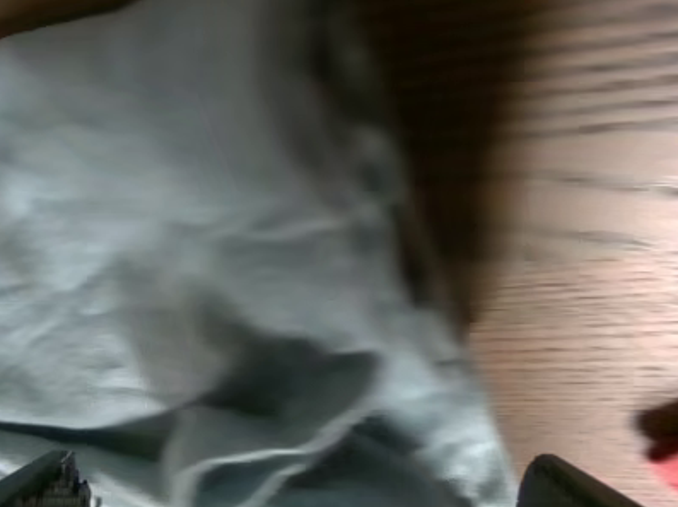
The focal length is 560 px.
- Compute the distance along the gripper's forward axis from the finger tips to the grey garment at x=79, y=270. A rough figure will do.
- 4 cm
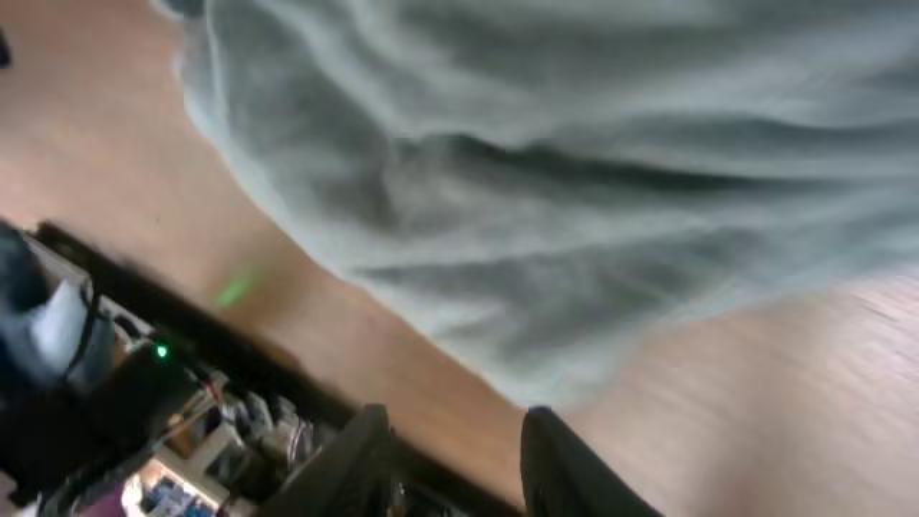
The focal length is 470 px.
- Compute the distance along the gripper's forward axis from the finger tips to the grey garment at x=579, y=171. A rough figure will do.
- 3 cm
